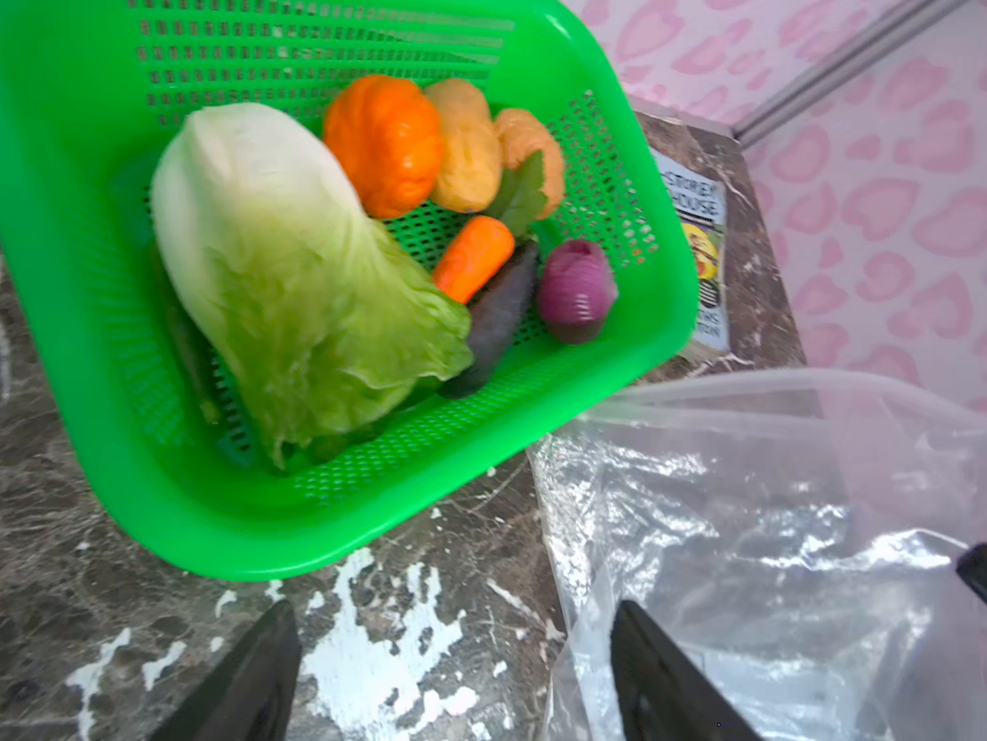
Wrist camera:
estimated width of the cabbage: 3.6 inches
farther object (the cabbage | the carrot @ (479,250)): the carrot
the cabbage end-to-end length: 6.5 inches
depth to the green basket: 7.9 inches
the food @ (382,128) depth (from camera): 10.2 inches
